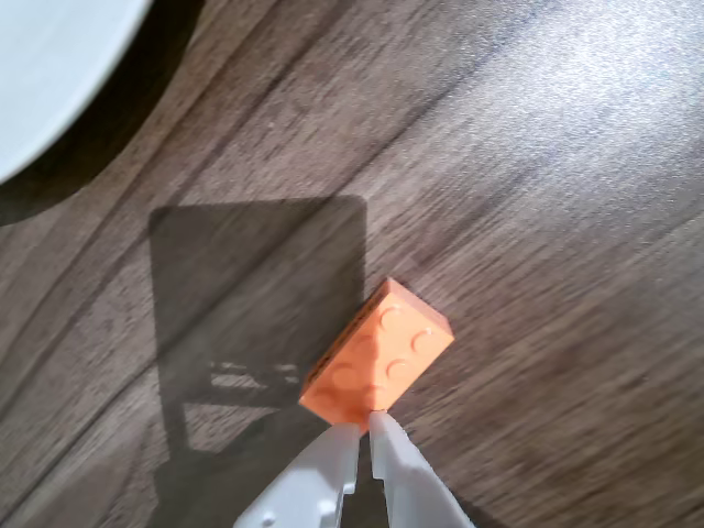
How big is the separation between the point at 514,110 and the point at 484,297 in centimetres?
3.6

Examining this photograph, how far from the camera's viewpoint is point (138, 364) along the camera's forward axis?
0.344 feet

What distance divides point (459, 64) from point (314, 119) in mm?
29

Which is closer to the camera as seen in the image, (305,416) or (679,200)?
(679,200)

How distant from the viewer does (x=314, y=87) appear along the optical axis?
80 millimetres

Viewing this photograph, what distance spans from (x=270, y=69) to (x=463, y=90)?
1.56 inches

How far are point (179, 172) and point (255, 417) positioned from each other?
6.4cm

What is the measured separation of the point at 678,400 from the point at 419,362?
0.161ft

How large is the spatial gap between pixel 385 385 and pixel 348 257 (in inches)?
1.12

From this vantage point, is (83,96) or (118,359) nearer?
(83,96)

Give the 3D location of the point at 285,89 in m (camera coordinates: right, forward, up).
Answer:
(-0.008, 0.081, 0.042)

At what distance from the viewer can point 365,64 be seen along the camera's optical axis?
76mm

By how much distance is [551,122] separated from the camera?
7.0 cm

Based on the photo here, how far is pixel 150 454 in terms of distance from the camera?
0.359 feet

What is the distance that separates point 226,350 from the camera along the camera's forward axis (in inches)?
3.81

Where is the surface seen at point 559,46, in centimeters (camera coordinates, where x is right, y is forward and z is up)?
(4.2, 6.7, 4.3)

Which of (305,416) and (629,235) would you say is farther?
(305,416)

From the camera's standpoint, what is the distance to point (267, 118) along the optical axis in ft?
0.273

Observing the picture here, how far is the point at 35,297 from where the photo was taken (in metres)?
0.110

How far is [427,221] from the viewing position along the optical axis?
0.258ft

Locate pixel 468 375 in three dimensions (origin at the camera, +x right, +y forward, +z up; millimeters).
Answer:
(31, 82, -19)
